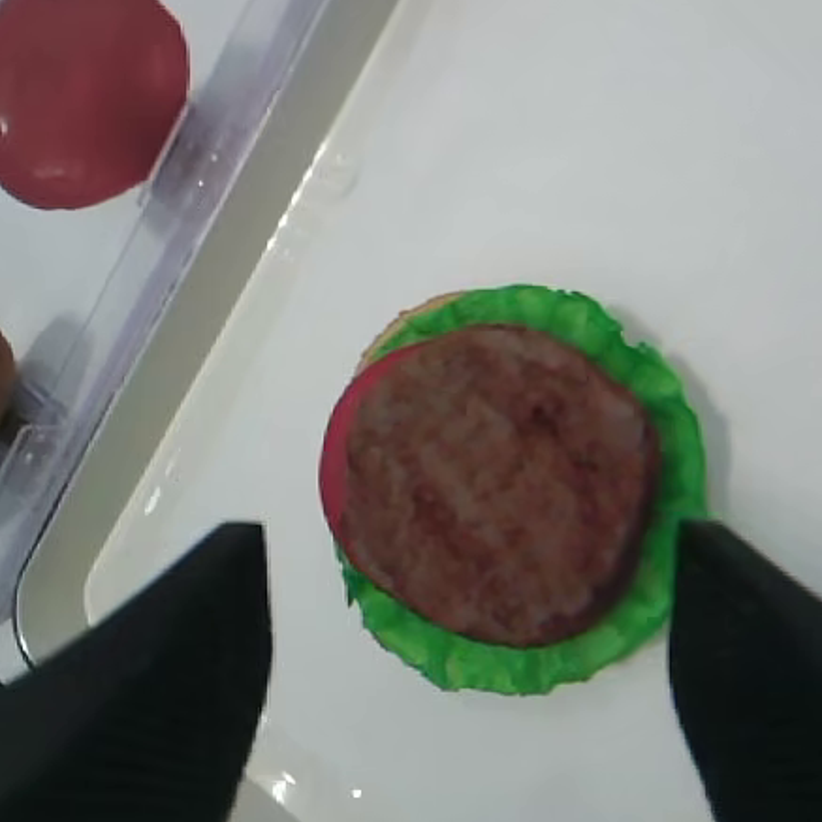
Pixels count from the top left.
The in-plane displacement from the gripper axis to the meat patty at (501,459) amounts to 0.9 cm to the right and 4.0 cm down.
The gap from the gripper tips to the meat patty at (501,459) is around 12.7 cm.
